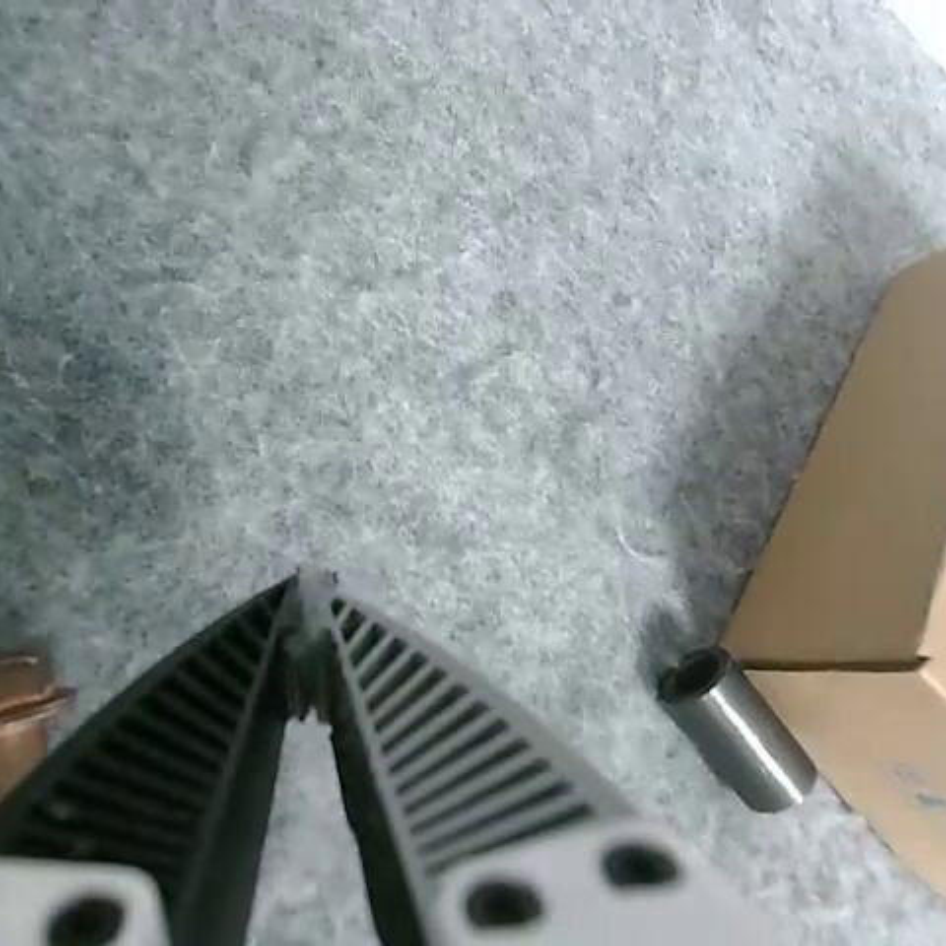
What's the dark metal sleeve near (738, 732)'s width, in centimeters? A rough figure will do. Approx. 2 cm
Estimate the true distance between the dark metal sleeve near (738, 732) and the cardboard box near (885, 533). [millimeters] Approx. 54 mm
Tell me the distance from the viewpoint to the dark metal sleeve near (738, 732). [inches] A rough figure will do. Approx. 7 in
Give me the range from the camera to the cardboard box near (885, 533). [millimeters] Approx. 193 mm
